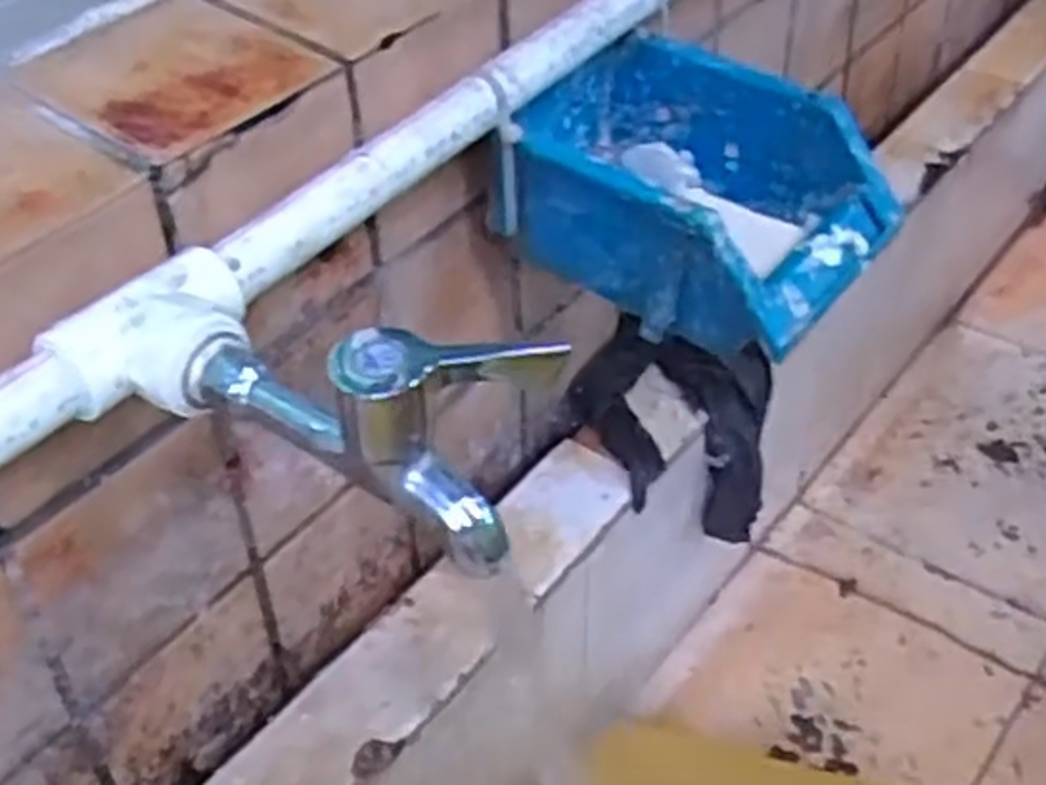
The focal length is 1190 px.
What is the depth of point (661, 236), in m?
0.535
